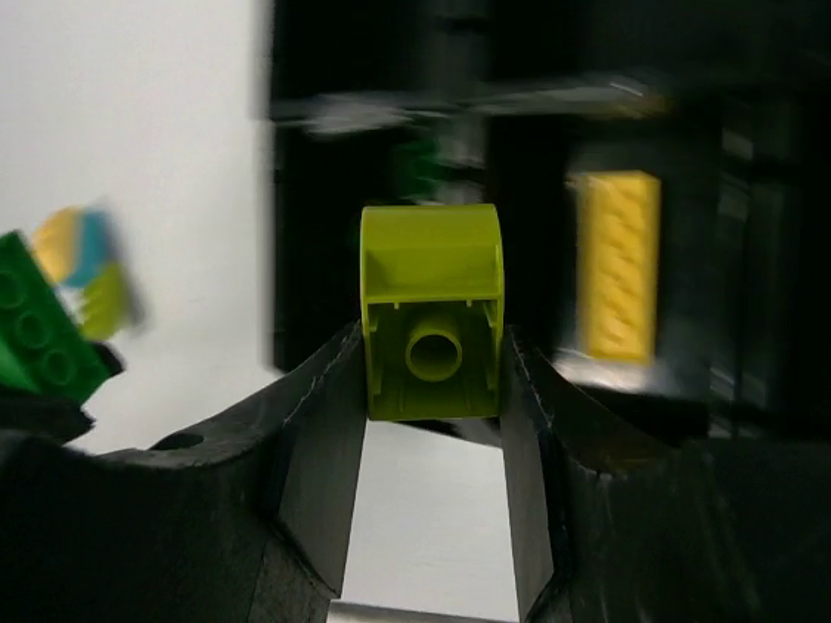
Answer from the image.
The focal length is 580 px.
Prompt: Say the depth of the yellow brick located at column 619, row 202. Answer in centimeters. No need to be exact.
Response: 29

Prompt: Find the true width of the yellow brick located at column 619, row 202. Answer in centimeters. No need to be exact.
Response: 4

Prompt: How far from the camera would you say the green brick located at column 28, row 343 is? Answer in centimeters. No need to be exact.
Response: 19

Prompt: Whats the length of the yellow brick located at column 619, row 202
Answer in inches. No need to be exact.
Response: 4

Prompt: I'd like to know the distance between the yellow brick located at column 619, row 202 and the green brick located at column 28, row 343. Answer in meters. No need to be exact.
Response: 0.25

